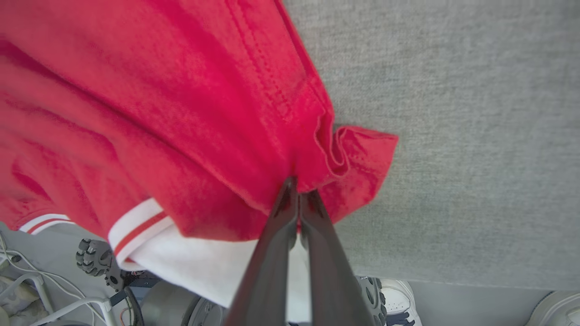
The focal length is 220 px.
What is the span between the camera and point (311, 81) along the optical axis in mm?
95

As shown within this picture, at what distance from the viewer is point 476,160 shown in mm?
95

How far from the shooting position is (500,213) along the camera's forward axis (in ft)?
0.329

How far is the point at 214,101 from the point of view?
0.339 ft

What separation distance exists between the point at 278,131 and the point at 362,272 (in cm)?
9.3

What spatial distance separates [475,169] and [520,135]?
0.021 m

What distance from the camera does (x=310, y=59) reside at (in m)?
0.092

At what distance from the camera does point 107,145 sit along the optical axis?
10.7 centimetres

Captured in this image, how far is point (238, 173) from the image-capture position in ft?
0.353

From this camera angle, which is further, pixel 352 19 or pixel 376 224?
pixel 376 224

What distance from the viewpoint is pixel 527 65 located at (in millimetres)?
80

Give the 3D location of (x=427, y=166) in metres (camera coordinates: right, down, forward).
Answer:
(0.063, 0.002, 0.100)

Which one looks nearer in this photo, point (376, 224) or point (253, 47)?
point (253, 47)

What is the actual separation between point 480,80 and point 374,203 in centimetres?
6.9

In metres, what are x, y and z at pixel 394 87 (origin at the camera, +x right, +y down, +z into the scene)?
(0.044, -0.031, 0.092)

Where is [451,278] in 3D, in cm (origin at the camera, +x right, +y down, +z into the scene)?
(8.9, 6.4, 11.8)

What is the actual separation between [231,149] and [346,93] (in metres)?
0.059

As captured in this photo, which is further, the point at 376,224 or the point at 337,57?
the point at 376,224

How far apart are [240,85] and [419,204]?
0.102 meters

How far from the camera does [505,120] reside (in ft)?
0.288

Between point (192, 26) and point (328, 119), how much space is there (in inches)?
2.77
